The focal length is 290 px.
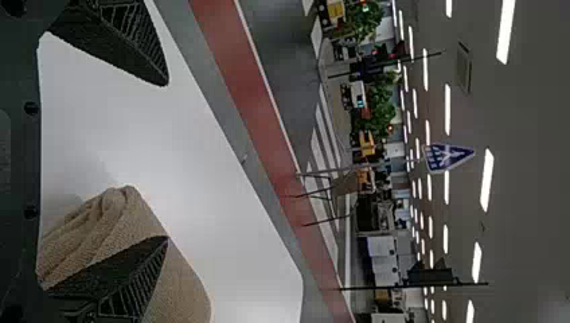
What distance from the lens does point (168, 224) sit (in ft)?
1.204

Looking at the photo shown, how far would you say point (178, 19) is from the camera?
1849 millimetres

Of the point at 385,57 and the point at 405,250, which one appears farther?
the point at 405,250

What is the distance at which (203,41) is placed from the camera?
2.119m

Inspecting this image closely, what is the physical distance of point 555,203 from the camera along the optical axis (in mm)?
2997

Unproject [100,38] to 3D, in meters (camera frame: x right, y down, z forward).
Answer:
(-0.082, -0.054, 0.128)

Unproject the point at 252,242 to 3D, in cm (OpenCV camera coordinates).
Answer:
(-6.6, 16.4, 57.6)

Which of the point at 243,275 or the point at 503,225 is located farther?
the point at 503,225

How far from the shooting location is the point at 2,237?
0.083m

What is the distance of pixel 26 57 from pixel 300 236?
361.5cm

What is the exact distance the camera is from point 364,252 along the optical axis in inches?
332.73

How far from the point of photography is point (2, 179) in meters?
0.079

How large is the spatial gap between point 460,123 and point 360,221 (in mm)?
3959

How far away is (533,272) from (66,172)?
16.035ft

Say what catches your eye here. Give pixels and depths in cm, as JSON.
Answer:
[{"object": "towel", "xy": [184, 288], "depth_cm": 27.1}]

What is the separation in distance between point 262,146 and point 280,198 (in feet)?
2.051

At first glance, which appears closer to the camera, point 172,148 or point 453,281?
point 172,148

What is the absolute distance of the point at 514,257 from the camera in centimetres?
405.2
